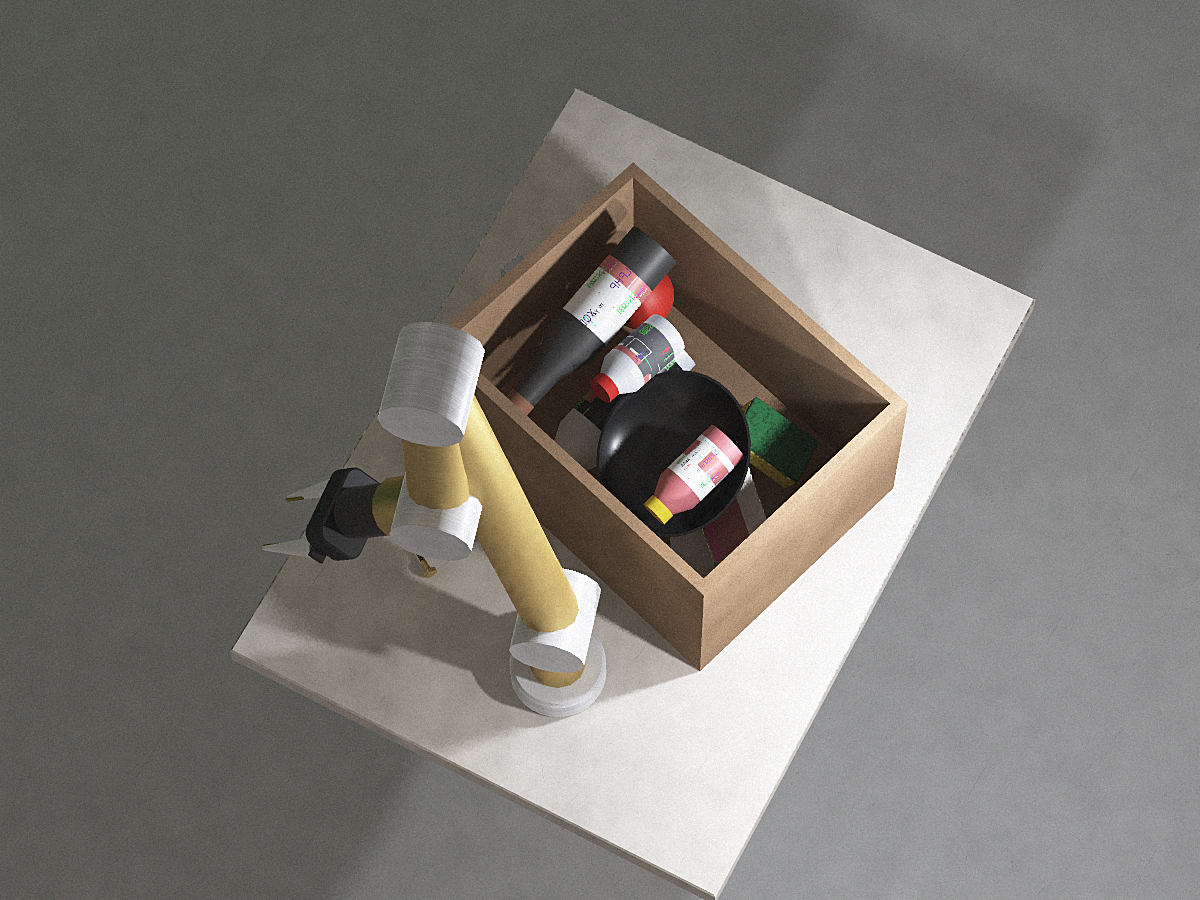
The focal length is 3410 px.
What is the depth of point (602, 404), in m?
3.659
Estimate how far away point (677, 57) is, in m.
4.920
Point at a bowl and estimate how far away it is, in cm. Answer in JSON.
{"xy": [662, 438], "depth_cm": 362.1}
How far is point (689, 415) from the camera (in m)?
3.612
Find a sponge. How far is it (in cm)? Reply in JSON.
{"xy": [777, 443], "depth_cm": 367.1}
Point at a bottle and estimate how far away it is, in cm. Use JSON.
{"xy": [637, 358], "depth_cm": 356.3}
